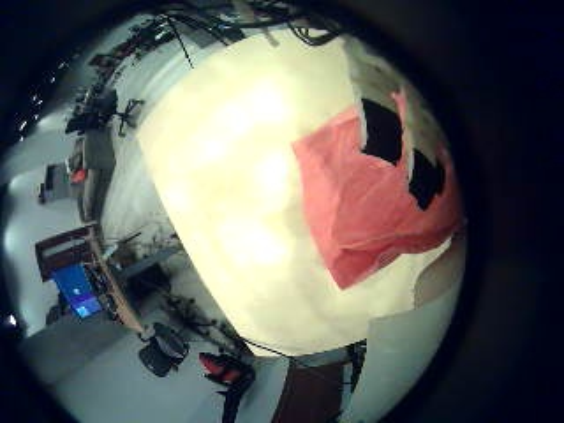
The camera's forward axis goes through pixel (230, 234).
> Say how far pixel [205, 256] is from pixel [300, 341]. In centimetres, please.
30.3 centimetres.
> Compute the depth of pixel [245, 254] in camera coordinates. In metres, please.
0.232 metres.
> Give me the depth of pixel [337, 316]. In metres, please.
0.184 metres.
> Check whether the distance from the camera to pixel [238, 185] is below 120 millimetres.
No.
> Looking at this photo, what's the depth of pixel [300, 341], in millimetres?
232 millimetres.
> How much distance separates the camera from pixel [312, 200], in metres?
0.156 metres.
